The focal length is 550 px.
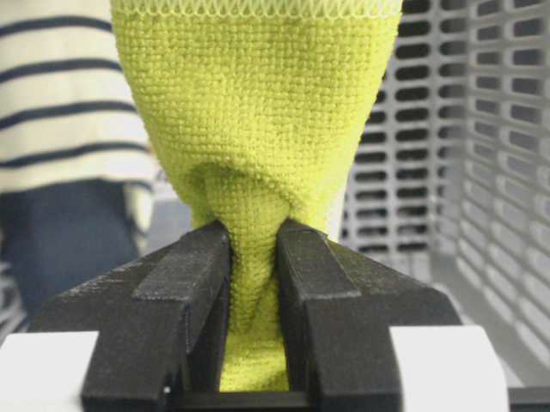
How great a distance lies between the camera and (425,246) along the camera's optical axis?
41.9cm

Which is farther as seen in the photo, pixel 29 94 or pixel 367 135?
pixel 367 135

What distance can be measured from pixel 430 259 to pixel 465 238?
0.039m

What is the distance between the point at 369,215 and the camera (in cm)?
41.6

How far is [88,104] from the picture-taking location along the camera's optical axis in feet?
0.850

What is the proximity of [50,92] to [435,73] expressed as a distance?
0.812ft

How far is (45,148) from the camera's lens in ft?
0.859

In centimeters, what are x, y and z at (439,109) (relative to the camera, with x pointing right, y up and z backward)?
(12.3, 6.6, -38.5)

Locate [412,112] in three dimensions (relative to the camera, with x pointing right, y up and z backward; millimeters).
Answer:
(104, 64, -386)

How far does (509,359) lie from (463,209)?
0.108 meters

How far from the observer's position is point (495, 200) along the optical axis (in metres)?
0.341

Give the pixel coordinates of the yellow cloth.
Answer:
(257,112)

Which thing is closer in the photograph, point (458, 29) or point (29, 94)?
point (29, 94)

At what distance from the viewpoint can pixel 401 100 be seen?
15.05 inches

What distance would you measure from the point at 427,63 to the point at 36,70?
0.810 ft

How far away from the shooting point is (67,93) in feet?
0.842

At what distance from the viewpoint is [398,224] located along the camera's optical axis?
41.3cm

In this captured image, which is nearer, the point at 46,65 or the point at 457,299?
the point at 46,65
